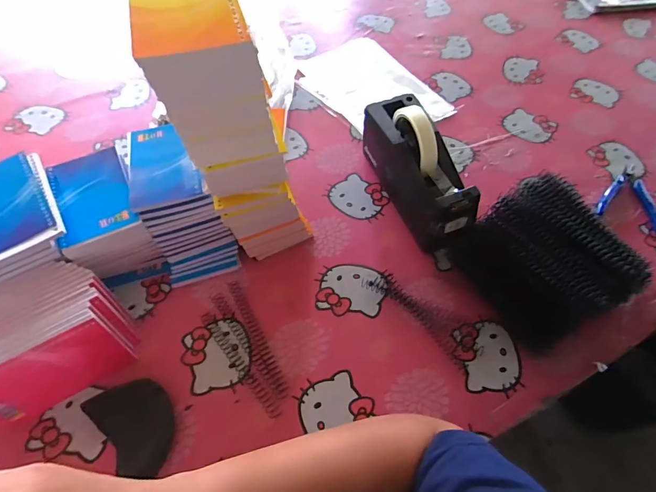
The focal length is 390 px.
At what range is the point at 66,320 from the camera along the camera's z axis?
1.312ft

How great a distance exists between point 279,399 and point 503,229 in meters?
0.312

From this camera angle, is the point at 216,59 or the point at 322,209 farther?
the point at 322,209

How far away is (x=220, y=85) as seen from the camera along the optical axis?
0.311m

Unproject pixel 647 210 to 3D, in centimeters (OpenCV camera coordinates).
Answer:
(44.6, -5.0, 50.3)

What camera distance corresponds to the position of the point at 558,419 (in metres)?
1.122

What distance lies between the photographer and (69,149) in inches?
24.86

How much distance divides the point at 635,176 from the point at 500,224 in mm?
290

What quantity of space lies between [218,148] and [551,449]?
132.6cm

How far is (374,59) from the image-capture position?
72.0cm

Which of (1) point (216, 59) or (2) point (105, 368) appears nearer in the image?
(1) point (216, 59)

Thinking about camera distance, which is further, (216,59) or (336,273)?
(336,273)

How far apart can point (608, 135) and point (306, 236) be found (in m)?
0.517

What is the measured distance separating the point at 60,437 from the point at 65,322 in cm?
12.3

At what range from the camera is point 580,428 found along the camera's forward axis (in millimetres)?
1086

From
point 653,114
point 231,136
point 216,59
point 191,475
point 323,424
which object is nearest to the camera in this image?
point 191,475

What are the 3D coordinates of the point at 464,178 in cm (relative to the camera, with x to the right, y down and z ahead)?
(20.5, -10.0, 56.1)

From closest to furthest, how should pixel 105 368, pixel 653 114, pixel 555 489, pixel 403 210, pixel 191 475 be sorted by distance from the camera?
pixel 191 475 < pixel 105 368 < pixel 403 210 < pixel 653 114 < pixel 555 489

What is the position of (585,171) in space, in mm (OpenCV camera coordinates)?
(391, -113, 556)

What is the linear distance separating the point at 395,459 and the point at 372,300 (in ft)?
0.668

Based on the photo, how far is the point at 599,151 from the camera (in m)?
0.574

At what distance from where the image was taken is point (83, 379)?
0.442 metres

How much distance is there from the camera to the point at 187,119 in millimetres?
329
